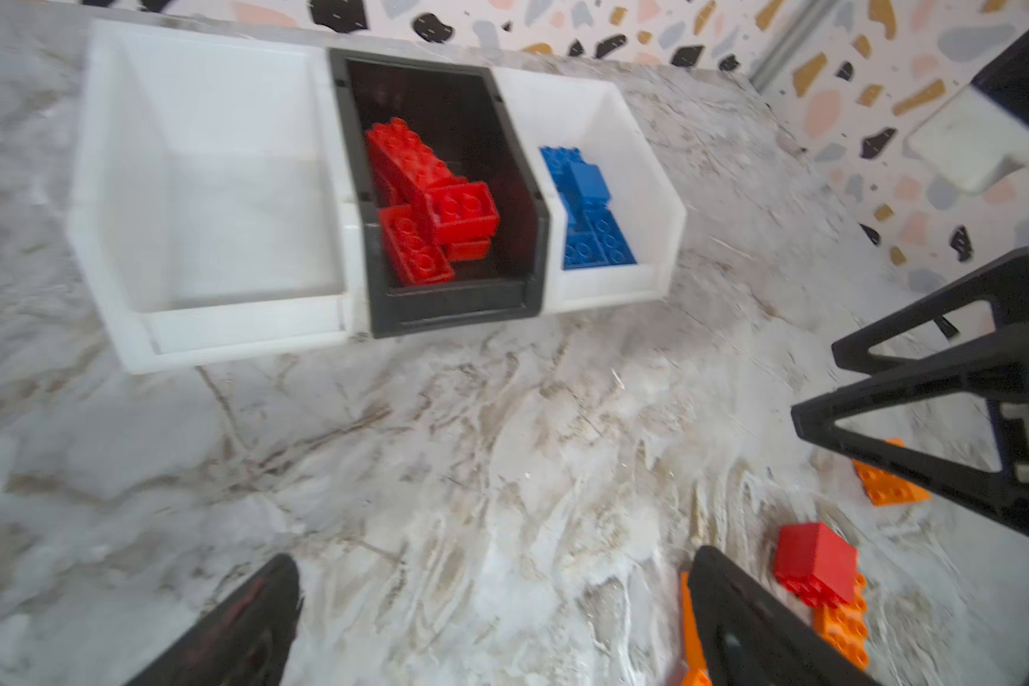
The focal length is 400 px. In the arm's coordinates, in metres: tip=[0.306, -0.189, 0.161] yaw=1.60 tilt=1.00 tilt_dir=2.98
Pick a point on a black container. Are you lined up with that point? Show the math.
Black container: pixel (447, 100)
Going straight down, the gripper lands at: (411, 583)
Error right in the image ~ -0.007 m (measured in the arm's xy plane; from this camera angle, the point appears right of the landing spot)
Error up in the image ~ 0.310 m
Image right, in the arm's axes = (cos(yaw), sin(yaw)) = (cos(1.60), sin(1.60)) = (-0.029, 1.000)
Image up, in the arm's axes = (-sin(yaw), cos(yaw)) = (-1.000, -0.029)
Move = error right * image right + error up * image up = -0.007 * (-0.029, 1.000) + 0.310 * (-1.000, -0.029) = (-0.310, -0.016) m
New position = tip + move = (0.306, -0.189) + (-0.310, -0.016) = (-0.004, -0.205) m
Distance to move = sqrt((-0.310)**2 + (-0.016)**2) = 0.310 m
Lined up (within 0.02 m)? 0.310 >= 0.02, so no
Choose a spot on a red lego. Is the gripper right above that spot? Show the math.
Red lego: pixel (815, 559)
Going straight down, the gripper lands at: (411, 583)
Error right in the image ~ 0.266 m
Error up in the image ~ 0.009 m
Image right, in the arm's axes = (cos(yaw), sin(yaw)) = (cos(1.60), sin(1.60)) = (-0.029, 1.000)
Image up, in the arm's axes = (-sin(yaw), cos(yaw)) = (-1.000, -0.029)
Move = error right * image right + error up * image up = 0.266 * (-0.029, 1.000) + 0.009 * (-1.000, -0.029) = (-0.017, 0.266) m
New position = tip + move = (0.306, -0.189) + (-0.017, 0.266) = (0.289, 0.077) m
Distance to move = sqrt((-0.017)**2 + 0.266**2) = 0.267 m
Lined up (within 0.02 m)? 0.267 >= 0.02, so no
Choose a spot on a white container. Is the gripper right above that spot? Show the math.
White container: pixel (568, 113)
Going straight down, the gripper lands at: (411, 583)
Error right in the image ~ 0.103 m
Error up in the image ~ 0.346 m
Image right, in the arm's axes = (cos(yaw), sin(yaw)) = (cos(1.60), sin(1.60)) = (-0.029, 1.000)
Image up, in the arm's axes = (-sin(yaw), cos(yaw)) = (-1.000, -0.029)
Move = error right * image right + error up * image up = 0.103 * (-0.029, 1.000) + 0.346 * (-1.000, -0.029) = (-0.349, 0.093) m
New position = tip + move = (0.306, -0.189) + (-0.349, 0.093) = (-0.043, -0.096) m
Distance to move = sqrt((-0.349)**2 + 0.093**2) = 0.361 m
Lined up (within 0.02 m)? 0.361 >= 0.02, so no
